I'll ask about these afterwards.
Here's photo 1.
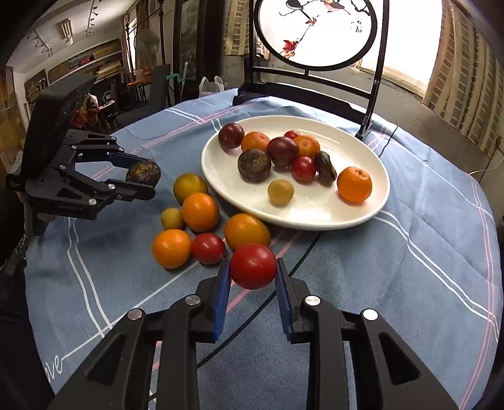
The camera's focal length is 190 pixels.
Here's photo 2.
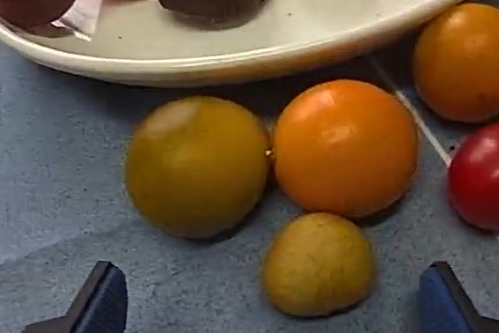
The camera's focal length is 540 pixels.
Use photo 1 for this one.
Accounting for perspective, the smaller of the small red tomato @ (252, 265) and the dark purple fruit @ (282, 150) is the small red tomato.
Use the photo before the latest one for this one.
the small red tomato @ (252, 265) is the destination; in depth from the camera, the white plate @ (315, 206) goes closer
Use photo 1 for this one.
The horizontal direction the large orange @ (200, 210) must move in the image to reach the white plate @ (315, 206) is right.
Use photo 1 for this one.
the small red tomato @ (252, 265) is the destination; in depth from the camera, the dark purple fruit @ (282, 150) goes closer
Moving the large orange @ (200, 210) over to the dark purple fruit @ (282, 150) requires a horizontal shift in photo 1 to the right.
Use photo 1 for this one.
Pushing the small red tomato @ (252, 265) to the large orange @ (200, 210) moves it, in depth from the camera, farther
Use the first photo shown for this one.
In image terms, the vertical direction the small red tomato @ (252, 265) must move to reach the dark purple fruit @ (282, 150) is up.
